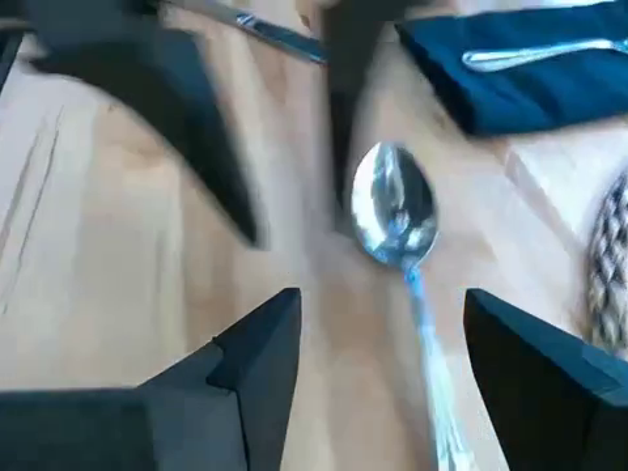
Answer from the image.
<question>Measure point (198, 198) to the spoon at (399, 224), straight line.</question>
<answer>~97 millimetres</answer>
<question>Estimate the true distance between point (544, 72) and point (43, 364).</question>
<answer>approx 302 millimetres</answer>
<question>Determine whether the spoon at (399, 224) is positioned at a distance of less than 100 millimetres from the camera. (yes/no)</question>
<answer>No.</answer>
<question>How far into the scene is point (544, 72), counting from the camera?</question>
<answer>Roughly 257 millimetres from the viewpoint.</answer>
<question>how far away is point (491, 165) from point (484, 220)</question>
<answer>About 41 millimetres apart.</answer>
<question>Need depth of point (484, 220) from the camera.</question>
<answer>About 197 millimetres.</answer>
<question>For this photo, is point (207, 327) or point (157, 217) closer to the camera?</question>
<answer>Point (207, 327) is nearer.</answer>
